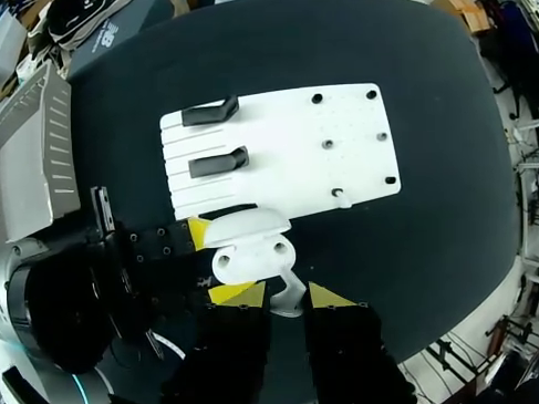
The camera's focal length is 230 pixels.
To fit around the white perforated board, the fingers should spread 159 millimeters.
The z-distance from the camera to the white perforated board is 280 millimeters.
